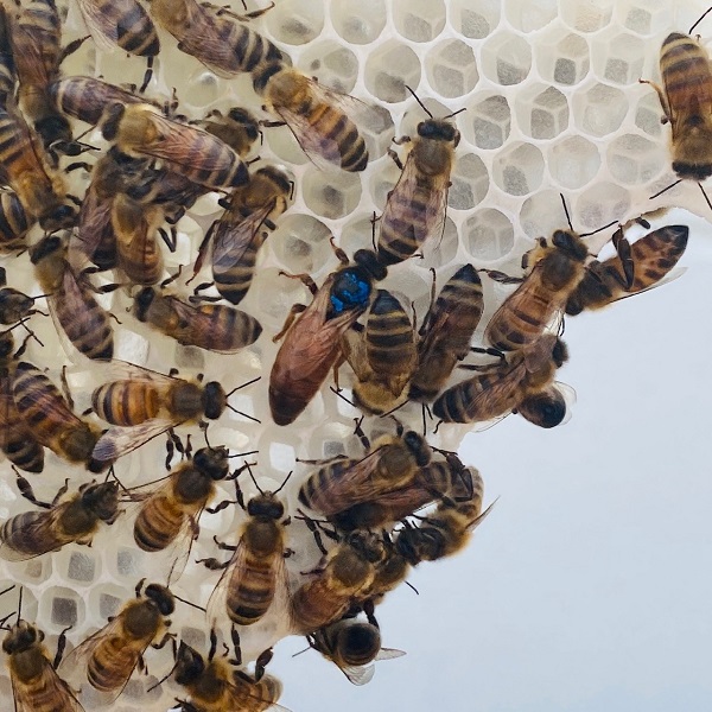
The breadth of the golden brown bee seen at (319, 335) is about 0.5 centimetres.
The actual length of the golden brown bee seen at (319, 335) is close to 1.7 centimetres.
